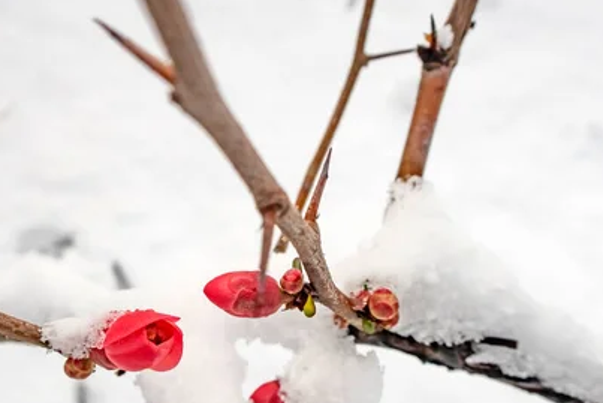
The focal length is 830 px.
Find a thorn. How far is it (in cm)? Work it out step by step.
Position in the image: (141, 54)
Edges: (95, 18), (175, 80)
Span in the image = sqrt((175 - 95)^2 + (80 - 18)^2) = 101 px
True span: about 2.0 cm
Distance = focal length * true span / span in the image = 830 * 2.0 / 101 = 16.4 cm
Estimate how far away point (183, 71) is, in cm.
16.7
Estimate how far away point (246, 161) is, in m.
0.190
